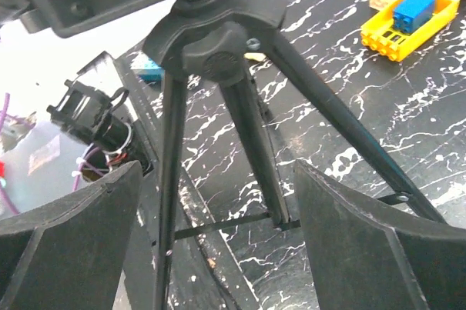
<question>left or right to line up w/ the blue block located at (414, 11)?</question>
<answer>Right, no doubt.</answer>
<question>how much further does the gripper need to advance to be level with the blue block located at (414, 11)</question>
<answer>The blue block located at (414, 11): 29.3 cm.</answer>
